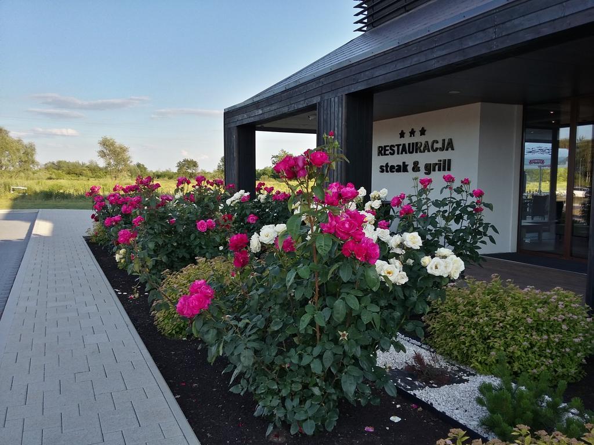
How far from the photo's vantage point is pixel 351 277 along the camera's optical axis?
2148mm

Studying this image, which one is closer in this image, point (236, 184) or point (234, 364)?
point (234, 364)

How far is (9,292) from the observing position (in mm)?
6324

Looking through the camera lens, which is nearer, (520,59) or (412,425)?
(412,425)

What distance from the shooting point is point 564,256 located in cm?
749

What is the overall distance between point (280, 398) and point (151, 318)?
282cm

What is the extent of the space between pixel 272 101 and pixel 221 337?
667cm

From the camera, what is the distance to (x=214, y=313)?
7.81 ft

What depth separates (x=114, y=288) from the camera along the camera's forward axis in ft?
20.5

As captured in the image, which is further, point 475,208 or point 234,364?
point 475,208

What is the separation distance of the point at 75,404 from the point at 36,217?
57.2 ft

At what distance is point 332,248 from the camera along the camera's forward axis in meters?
2.19

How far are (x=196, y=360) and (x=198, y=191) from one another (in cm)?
302

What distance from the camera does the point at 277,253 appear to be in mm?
2693

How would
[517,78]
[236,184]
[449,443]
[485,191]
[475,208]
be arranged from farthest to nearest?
[236,184] > [485,191] > [517,78] > [475,208] > [449,443]

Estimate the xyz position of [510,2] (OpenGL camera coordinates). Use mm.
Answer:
(1810, 1874, -3717)

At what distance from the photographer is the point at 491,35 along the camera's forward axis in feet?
12.9

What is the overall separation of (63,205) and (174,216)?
21.7 meters

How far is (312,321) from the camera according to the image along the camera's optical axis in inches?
95.2

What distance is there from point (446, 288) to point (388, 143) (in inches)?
274

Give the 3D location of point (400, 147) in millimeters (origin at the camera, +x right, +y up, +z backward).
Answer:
(2354, 1708, -9953)

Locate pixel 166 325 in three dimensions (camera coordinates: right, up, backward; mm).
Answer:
(-1283, -1015, -4293)

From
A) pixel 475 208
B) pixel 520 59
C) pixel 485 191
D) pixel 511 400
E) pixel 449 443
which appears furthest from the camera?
pixel 485 191
